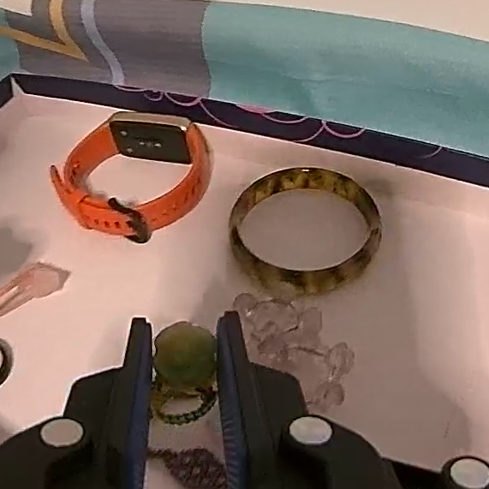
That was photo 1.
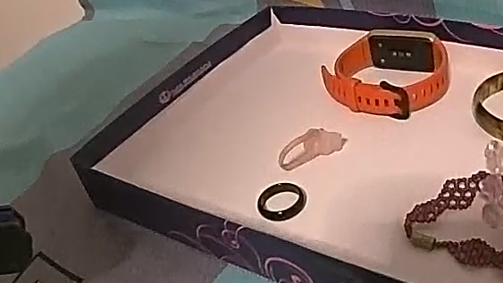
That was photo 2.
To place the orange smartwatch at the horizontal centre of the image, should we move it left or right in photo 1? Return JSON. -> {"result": "right"}
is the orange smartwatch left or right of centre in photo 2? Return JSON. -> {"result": "right"}
